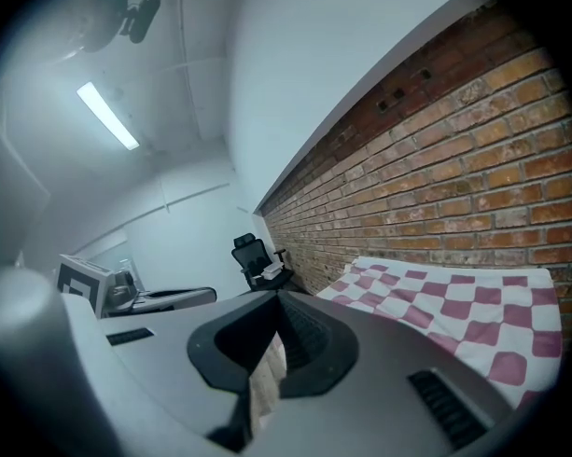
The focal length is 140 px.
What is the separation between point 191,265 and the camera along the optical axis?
2215 mm

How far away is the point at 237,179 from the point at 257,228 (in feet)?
3.387

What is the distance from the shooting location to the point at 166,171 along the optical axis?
2.080m

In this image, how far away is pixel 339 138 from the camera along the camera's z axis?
1.928 ft

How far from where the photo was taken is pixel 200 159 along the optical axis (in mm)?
2311

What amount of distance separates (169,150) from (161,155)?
0.590 ft

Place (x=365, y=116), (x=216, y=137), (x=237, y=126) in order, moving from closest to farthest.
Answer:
(x=365, y=116) → (x=237, y=126) → (x=216, y=137)

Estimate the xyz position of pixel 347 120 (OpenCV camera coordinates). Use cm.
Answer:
(27.8, -47.4, 50.2)

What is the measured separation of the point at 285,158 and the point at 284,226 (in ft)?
3.275

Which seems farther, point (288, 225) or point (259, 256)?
point (259, 256)

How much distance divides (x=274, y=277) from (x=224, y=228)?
1.336 metres

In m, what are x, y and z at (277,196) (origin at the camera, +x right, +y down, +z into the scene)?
(-0.094, -0.362, 1.551)

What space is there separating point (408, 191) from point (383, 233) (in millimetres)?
228

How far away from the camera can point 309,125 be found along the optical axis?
1.762 ft

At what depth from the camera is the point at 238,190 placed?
2.563 m

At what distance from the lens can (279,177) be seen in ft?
3.477

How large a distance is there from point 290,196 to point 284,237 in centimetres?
75.4

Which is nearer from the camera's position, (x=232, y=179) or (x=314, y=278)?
(x=314, y=278)

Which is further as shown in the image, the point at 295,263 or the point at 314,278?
the point at 295,263

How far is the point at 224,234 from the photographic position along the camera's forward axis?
2.446 m

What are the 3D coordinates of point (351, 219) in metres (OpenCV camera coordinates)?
(0.362, -0.047, 0.743)

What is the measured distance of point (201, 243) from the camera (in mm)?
2295

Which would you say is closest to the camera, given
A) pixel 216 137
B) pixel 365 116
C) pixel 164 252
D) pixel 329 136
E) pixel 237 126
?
pixel 365 116
